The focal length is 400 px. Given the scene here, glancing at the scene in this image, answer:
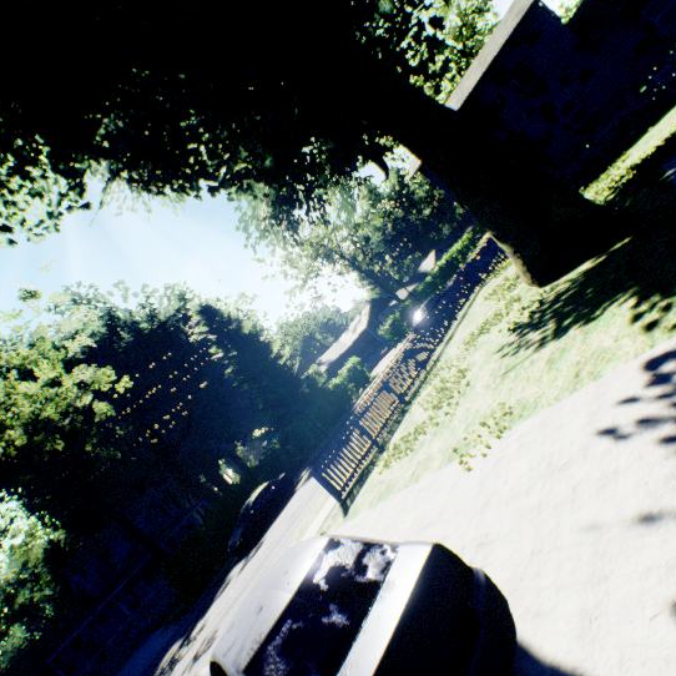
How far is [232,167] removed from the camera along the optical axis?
18.2 metres

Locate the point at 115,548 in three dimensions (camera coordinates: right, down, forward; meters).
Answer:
(-21.25, 20.00, 37.53)

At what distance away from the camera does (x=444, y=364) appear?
14.8 m

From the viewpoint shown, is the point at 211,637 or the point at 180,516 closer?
the point at 211,637

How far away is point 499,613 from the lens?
3001mm

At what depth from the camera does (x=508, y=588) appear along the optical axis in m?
3.92

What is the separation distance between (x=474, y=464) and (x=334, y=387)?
29.6 m

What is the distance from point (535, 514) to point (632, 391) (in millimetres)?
1768

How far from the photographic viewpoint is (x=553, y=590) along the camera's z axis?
349 cm

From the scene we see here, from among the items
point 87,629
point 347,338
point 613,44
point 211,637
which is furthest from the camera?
point 347,338

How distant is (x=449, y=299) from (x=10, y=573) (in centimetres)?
7982

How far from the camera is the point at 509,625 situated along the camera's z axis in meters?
3.00

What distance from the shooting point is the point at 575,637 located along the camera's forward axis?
302 cm

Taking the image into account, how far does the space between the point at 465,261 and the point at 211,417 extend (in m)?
46.0

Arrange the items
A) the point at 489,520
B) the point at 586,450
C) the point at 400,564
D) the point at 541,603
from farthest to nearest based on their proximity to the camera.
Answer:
the point at 489,520 > the point at 586,450 > the point at 541,603 > the point at 400,564

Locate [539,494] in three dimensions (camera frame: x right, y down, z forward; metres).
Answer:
(2.24, 1.75, 4.60)

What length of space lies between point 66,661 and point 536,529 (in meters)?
43.8

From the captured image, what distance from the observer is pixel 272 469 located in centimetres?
2883

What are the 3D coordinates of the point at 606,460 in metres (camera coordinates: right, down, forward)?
(2.67, 1.22, 4.13)

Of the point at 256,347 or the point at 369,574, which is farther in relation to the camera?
the point at 256,347

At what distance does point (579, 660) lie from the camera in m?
2.88

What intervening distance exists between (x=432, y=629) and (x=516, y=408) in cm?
472

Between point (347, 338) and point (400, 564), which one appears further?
point (347, 338)
